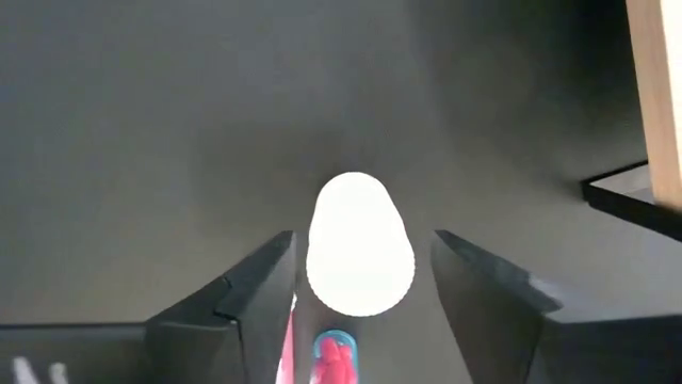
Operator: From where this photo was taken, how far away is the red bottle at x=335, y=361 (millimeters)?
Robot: 159 millimeters.
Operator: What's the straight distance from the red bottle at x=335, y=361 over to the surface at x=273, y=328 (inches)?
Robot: 3.6 inches.
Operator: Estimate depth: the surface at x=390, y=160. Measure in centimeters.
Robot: 15.7 centimeters.
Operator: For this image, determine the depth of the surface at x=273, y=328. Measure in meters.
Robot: 0.080 meters.
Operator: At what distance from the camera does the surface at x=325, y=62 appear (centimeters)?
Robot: 14.8 centimeters.
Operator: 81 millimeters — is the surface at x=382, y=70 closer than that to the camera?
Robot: No.
